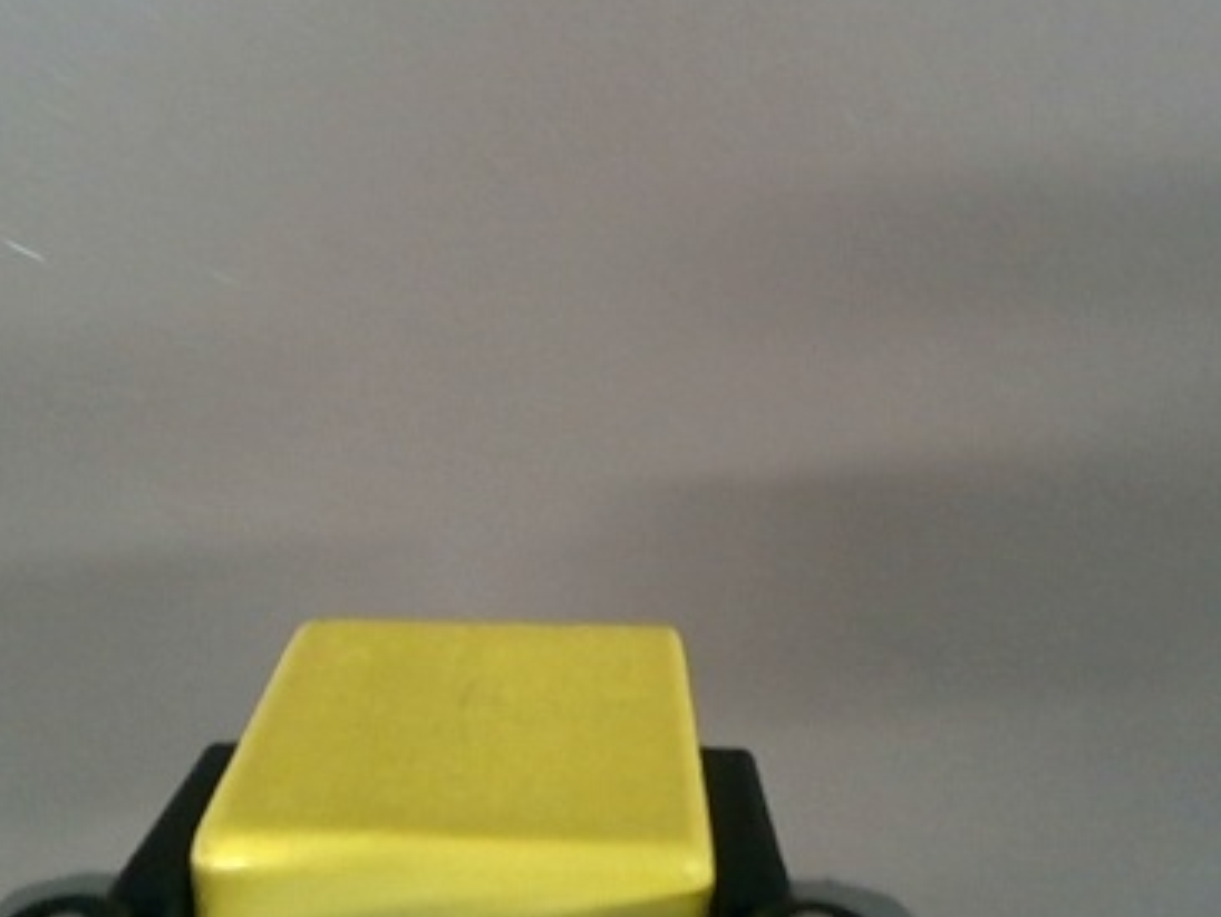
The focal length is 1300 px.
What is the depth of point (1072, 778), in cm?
30.7
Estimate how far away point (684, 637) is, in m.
0.298
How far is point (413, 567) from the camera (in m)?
0.294
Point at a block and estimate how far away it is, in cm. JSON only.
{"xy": [453, 848], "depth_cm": 12.8}
